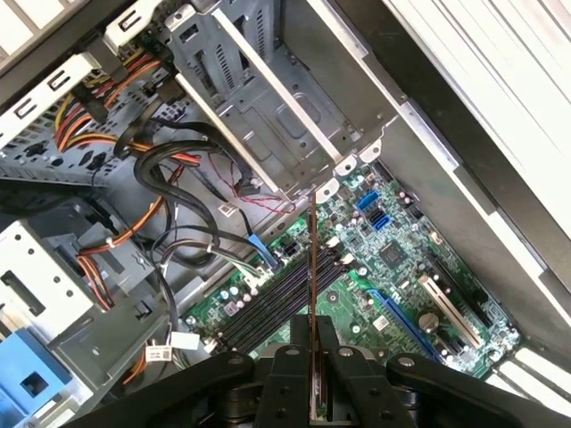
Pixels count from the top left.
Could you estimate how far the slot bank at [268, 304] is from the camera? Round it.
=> about 13 in
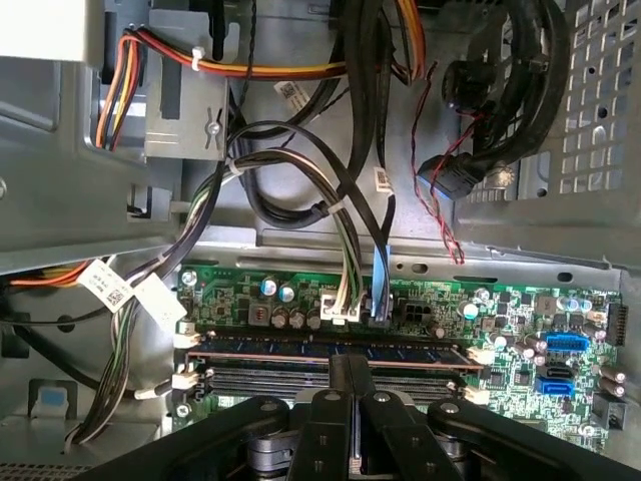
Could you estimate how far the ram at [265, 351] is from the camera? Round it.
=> about 7 in
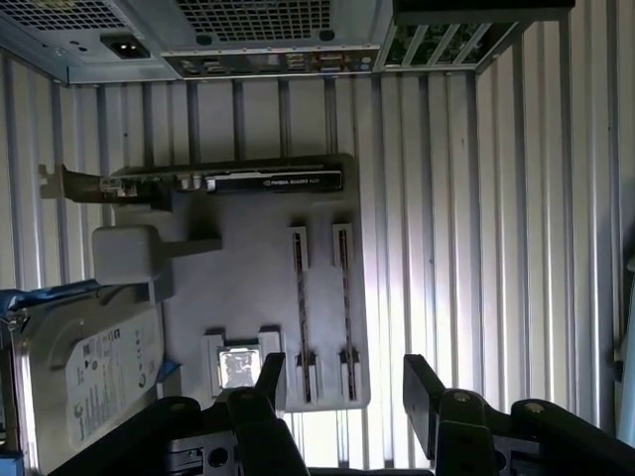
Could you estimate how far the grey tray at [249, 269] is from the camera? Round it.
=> about 13 in
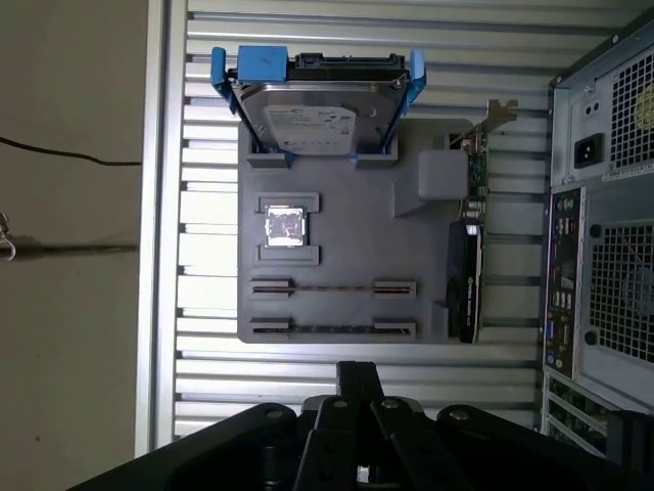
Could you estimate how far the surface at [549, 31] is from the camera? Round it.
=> about 15 in
